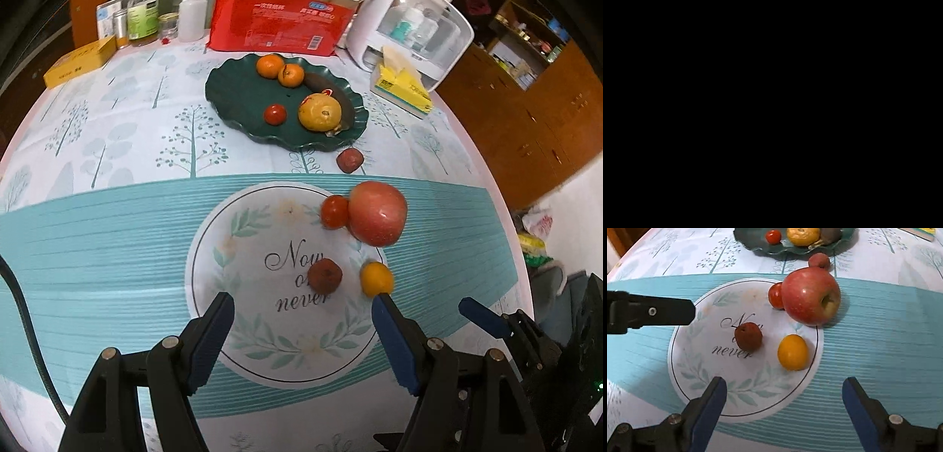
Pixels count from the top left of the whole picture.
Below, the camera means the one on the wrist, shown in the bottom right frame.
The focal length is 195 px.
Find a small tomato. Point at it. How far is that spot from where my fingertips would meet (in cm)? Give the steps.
Where the fingertips would meet: at (785, 381), depth ≈ 12.9 cm
Small tomato: at (776, 295), depth ≈ 23.1 cm
Ahead = object depth − fingertip depth = 23.1 − 12.9 = 10.2 cm
Right of the fingertips ≈ -1.1 cm
Down from the fingertips ≈ -7.4 cm
Total distance = √(ahead² + right² + down²) = √(10.2² + (-1.1)² + (-7.4)²) = 12.6 cm
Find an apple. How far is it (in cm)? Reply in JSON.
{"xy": [811, 296], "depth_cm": 18.3}
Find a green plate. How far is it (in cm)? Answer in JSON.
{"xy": [752, 231], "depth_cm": 36.1}
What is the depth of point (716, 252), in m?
0.348
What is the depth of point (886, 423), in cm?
6.8
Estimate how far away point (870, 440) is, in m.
0.068
